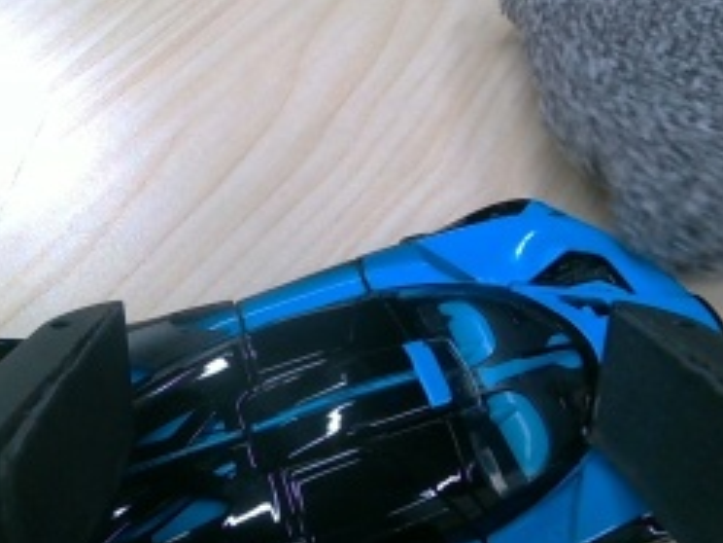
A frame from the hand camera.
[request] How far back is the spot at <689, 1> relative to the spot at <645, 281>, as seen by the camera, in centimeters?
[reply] 5.5
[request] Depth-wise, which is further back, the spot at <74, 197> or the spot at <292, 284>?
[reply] spot at <74, 197>
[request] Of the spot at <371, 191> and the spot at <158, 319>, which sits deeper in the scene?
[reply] spot at <371, 191>
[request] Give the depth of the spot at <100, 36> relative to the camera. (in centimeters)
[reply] 19.9
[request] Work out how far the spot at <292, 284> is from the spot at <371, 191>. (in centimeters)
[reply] 5.6
